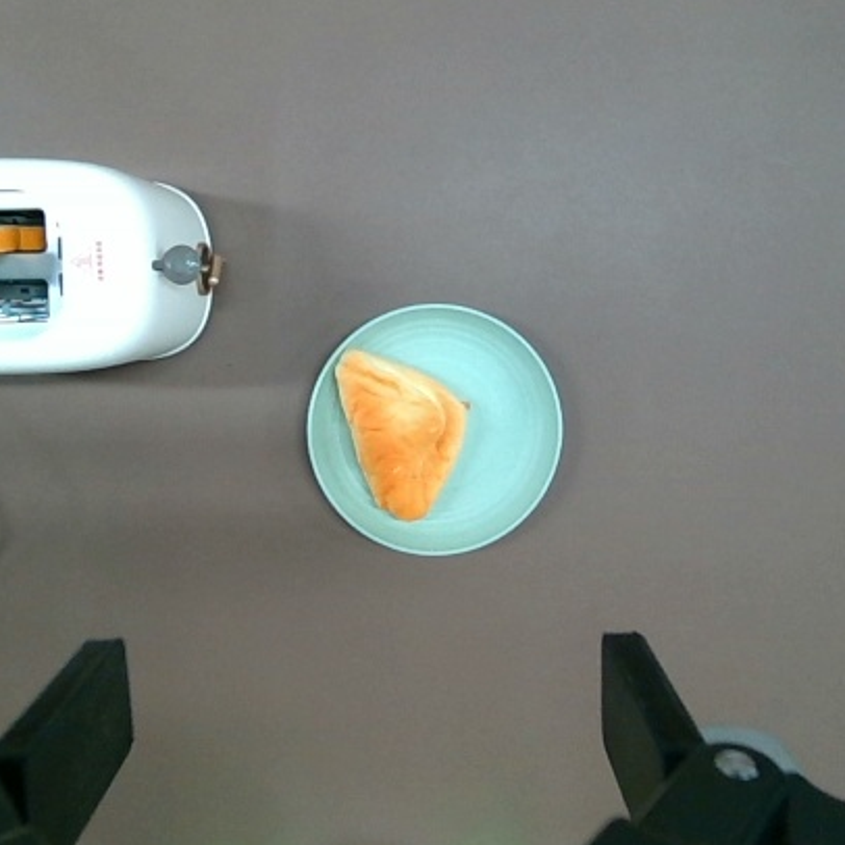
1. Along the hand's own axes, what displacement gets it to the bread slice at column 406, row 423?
0.005 metres left; 0.056 metres down; 0.443 metres forward
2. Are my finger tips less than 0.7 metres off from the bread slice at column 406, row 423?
yep
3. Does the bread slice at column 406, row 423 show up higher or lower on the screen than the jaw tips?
higher
